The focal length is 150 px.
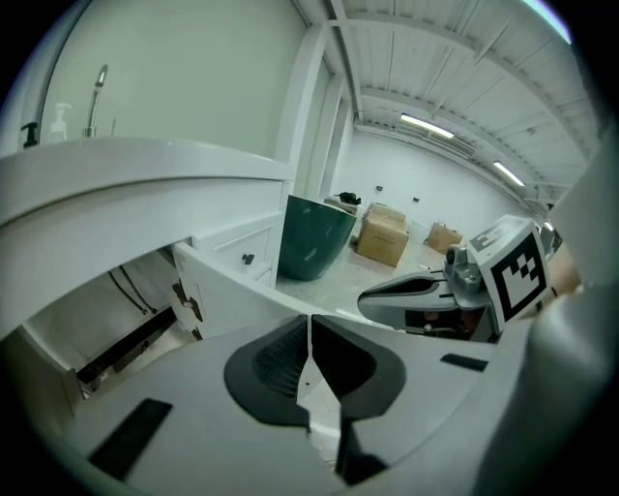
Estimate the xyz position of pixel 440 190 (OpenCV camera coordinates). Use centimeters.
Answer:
(379.7, -160.9, 323.4)

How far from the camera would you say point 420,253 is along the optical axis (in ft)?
8.686

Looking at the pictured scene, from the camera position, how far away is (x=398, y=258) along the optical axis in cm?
170.0

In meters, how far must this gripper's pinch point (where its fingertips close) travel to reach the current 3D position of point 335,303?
1.040

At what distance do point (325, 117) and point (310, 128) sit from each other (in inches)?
15.66

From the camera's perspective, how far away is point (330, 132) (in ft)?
6.016

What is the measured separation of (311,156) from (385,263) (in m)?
1.848

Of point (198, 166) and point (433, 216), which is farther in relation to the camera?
point (433, 216)

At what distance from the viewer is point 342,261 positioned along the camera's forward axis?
1636mm

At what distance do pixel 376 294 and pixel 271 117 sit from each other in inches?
57.54

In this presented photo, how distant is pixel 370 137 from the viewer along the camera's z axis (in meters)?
3.288

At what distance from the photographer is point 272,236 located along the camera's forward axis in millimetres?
468

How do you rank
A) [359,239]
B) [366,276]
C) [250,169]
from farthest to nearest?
[359,239] → [366,276] → [250,169]

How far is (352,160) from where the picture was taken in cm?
367.1

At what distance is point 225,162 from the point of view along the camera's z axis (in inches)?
7.94

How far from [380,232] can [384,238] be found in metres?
0.090

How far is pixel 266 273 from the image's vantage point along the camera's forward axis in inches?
21.08

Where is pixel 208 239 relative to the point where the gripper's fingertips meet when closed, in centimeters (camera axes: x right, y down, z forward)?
(-18.2, -6.4, 11.4)

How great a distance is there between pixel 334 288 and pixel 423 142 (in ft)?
14.205

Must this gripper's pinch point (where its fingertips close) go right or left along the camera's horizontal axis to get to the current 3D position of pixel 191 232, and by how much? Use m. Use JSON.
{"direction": "left", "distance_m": 0.198}

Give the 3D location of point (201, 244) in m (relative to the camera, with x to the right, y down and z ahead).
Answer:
(-0.181, -0.002, 0.214)

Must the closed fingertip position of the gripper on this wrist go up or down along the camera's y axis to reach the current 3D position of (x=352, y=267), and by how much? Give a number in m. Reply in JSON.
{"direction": "down", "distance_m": 0.186}

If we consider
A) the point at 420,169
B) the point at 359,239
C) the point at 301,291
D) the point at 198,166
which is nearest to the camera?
the point at 198,166

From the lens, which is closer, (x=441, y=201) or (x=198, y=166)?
(x=198, y=166)

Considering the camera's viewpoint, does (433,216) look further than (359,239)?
Yes

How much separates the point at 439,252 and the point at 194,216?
469.5cm

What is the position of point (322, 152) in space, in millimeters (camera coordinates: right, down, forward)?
(202, -1408, 1981)
